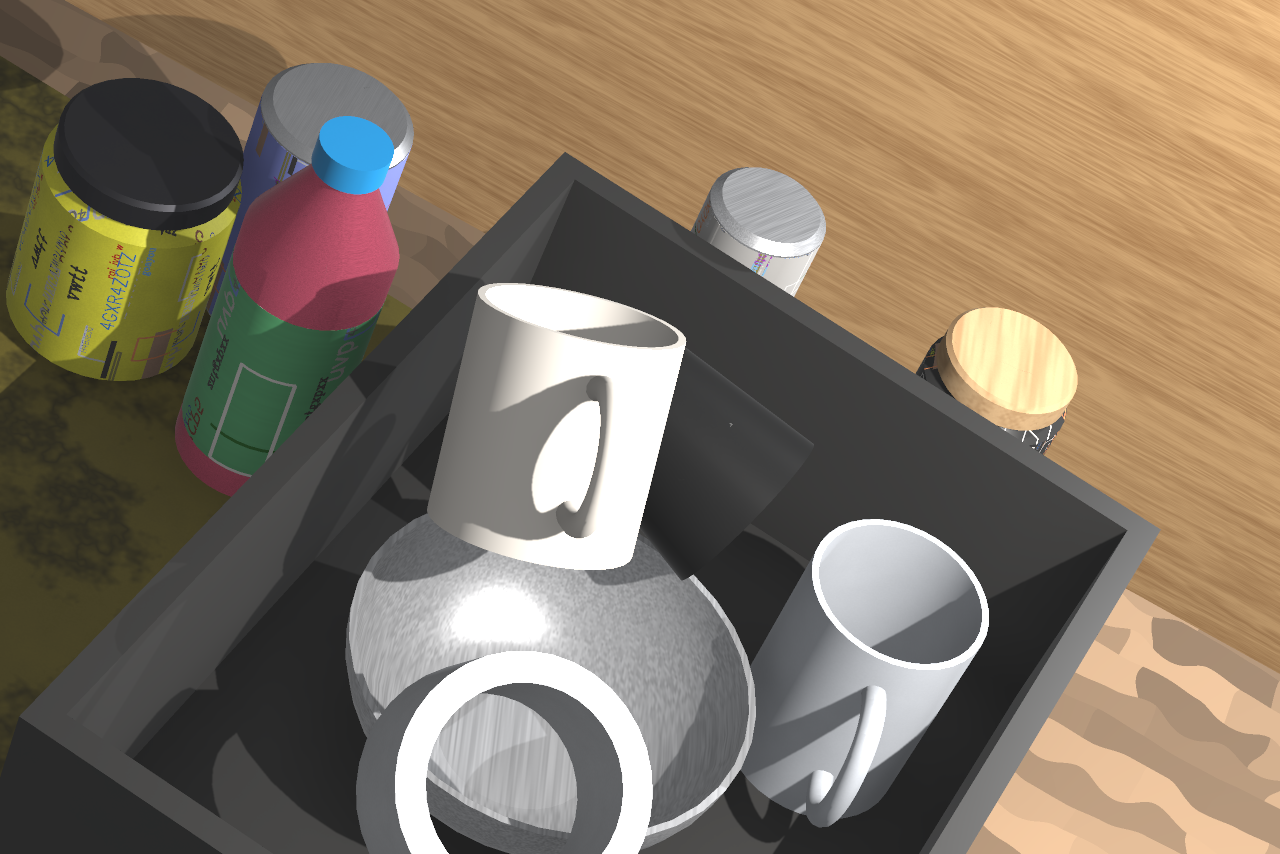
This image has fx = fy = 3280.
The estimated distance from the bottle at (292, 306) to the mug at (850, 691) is 0.27 m.
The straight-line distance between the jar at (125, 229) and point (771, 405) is 0.29 m.
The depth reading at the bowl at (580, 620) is 1.37 m.
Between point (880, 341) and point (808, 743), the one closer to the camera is point (808, 743).
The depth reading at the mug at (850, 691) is 1.31 m.
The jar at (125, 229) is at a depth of 1.33 m.
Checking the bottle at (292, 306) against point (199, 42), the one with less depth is the bottle at (292, 306).
